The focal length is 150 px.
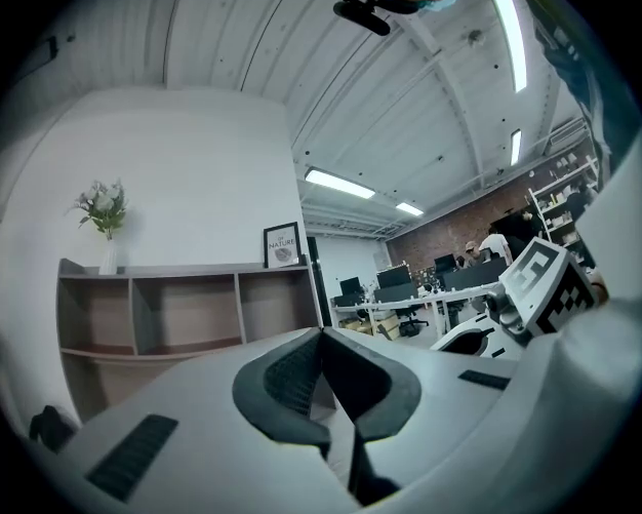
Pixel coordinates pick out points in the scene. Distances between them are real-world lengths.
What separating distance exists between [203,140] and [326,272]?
380.3cm

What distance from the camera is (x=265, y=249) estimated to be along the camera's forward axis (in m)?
0.620

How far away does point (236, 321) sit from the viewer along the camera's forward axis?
19.46 inches

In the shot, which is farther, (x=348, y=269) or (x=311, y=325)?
(x=348, y=269)

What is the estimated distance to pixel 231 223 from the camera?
23.19 inches

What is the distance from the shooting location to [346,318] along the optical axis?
388.9cm

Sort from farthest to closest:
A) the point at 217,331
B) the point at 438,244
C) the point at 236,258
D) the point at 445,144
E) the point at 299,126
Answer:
the point at 438,244, the point at 445,144, the point at 299,126, the point at 236,258, the point at 217,331

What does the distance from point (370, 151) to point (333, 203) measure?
1.341 m

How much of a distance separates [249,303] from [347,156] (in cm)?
233.4

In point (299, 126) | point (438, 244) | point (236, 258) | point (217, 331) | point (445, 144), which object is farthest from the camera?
point (438, 244)

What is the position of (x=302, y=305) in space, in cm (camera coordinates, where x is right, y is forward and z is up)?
(-8.0, 63.4, -20.5)

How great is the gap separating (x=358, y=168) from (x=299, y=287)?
95.80 inches

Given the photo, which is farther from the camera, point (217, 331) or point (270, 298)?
point (270, 298)

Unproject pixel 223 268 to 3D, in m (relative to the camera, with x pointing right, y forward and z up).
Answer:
(-0.367, 0.522, -0.044)

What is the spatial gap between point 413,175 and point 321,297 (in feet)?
11.722

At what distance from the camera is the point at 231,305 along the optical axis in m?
0.503

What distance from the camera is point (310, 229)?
3.857m

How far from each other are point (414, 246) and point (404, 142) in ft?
12.532

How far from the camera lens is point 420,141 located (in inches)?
71.23

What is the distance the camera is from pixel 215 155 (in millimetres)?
618

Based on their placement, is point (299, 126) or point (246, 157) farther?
point (299, 126)

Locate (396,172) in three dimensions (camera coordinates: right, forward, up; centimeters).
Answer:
(143.1, 253.4, 159.2)

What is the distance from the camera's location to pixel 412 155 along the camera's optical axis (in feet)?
6.927
